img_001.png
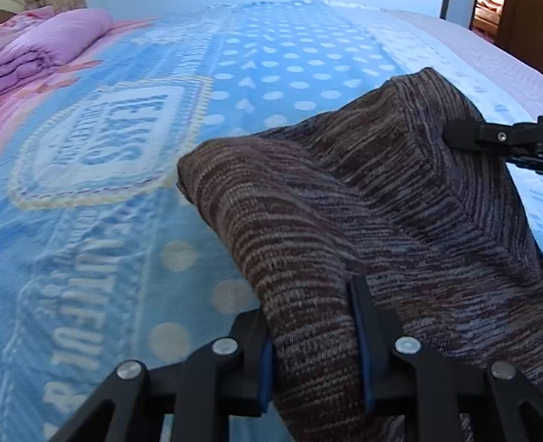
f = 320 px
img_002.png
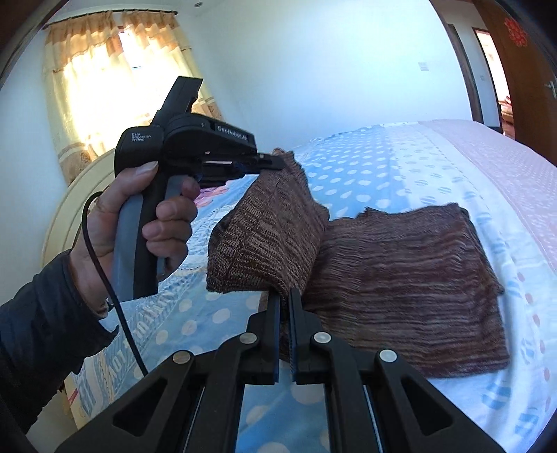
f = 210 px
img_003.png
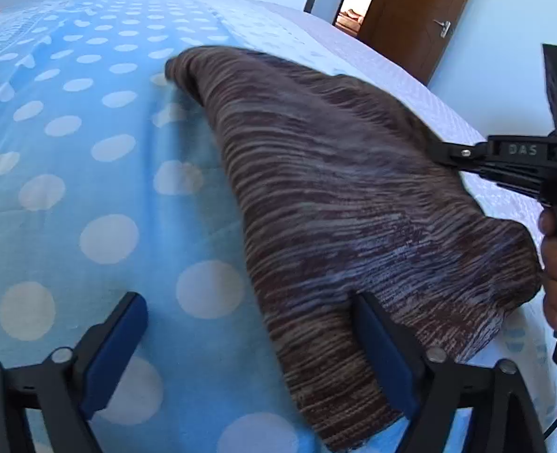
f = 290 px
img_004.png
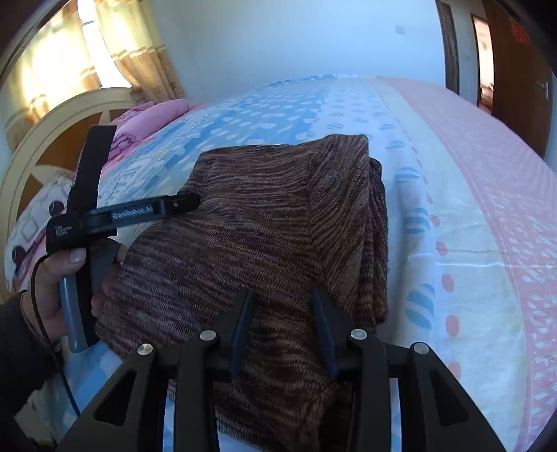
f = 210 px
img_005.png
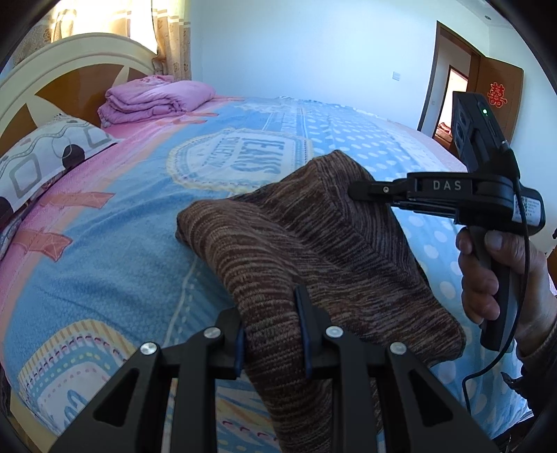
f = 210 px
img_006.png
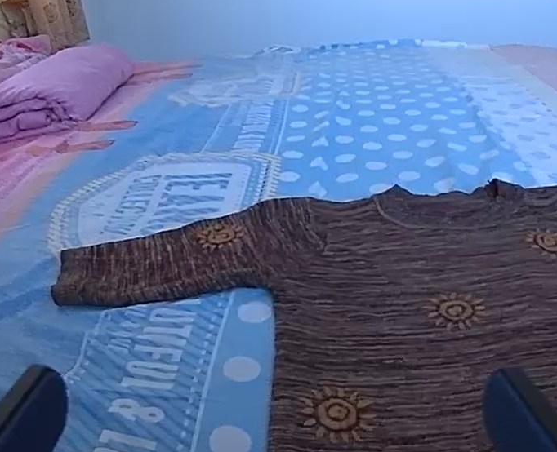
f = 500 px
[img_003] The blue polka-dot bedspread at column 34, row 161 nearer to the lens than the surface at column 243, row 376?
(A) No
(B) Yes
(A)
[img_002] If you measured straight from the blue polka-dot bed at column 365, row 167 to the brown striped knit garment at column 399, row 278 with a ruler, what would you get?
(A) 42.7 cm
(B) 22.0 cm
(A)
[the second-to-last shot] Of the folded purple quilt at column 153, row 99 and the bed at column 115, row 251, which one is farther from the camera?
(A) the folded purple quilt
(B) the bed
(A)
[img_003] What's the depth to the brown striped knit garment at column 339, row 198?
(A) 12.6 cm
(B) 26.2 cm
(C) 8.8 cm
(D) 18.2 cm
(A)
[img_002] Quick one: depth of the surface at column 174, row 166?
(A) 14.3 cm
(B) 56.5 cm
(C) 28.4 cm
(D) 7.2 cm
(A)
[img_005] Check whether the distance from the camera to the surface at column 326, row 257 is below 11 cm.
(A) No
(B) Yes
(A)
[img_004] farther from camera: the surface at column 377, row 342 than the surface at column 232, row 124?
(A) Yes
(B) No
(B)
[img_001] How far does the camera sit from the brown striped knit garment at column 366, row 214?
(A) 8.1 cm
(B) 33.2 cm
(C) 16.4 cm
(C)
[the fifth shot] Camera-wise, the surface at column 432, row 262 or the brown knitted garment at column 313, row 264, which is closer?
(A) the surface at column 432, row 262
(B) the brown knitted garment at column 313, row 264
(B)
